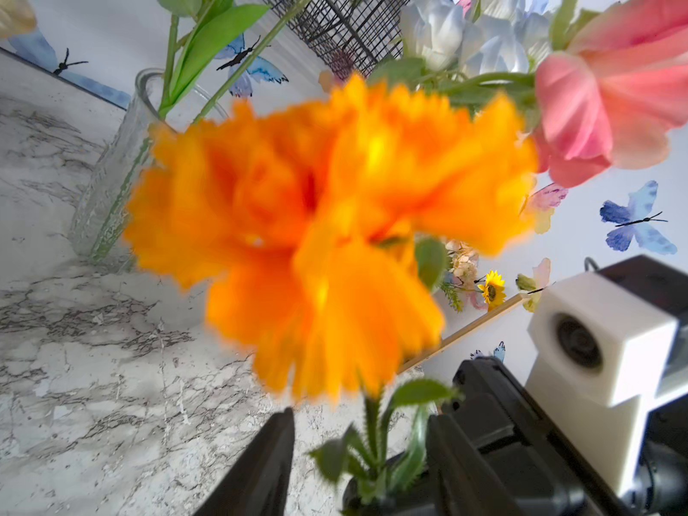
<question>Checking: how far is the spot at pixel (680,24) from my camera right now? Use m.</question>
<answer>0.102 metres</answer>
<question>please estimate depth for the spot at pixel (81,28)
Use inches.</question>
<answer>14.9 inches</answer>
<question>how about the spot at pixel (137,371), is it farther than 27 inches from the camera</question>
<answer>Nope</answer>
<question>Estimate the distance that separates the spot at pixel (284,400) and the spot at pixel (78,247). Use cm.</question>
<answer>28.7 centimetres</answer>
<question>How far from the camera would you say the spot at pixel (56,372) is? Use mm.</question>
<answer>261 millimetres</answer>
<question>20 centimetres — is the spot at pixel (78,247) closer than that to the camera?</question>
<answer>Nope</answer>
